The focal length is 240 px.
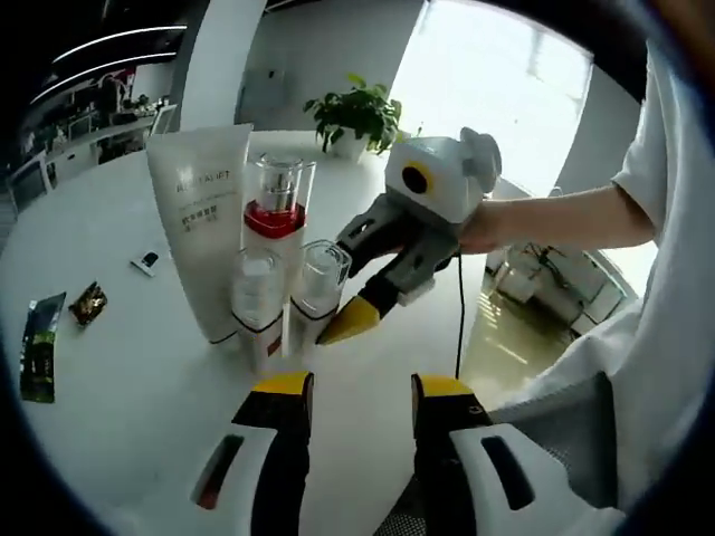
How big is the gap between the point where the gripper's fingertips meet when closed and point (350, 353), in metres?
0.11

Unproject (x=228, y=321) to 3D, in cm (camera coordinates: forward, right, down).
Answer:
(15.2, -9.9, 3.9)

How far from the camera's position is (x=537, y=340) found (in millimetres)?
1575

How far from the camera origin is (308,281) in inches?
5.56

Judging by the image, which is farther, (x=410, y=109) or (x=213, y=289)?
(x=410, y=109)

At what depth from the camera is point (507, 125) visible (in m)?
1.52

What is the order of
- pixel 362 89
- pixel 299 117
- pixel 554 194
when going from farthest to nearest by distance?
pixel 299 117
pixel 554 194
pixel 362 89

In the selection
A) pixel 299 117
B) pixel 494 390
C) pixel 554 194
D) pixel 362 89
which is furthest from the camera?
pixel 299 117

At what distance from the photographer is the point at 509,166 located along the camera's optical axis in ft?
5.53

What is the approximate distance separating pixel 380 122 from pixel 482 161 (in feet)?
2.29

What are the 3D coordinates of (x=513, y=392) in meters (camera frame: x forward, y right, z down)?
(1.123, 0.964, 0.796)

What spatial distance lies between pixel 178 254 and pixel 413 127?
2.38 metres

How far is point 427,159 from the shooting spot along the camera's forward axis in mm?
145

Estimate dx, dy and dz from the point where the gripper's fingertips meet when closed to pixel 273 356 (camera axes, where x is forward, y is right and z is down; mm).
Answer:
(39, -66, 18)

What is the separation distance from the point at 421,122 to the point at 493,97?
2.503 feet

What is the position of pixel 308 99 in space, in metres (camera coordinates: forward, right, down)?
(2.227, -0.626, -1.977)

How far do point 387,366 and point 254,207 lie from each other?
19.2 centimetres

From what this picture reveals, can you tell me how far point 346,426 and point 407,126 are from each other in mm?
2415

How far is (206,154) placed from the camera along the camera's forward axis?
8.8cm

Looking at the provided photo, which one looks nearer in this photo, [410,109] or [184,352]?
[184,352]

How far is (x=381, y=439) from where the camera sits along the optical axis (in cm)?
16.4

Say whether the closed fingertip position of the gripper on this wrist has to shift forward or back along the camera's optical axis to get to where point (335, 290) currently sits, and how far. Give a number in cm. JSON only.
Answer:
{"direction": "forward", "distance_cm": 2.5}

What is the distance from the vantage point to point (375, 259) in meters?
0.37

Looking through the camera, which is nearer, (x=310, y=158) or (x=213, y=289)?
(x=213, y=289)

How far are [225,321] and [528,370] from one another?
74.32 inches

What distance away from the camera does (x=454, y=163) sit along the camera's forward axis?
140 mm

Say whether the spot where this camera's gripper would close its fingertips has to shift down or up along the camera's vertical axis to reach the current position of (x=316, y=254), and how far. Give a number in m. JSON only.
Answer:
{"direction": "up", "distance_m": 0.059}
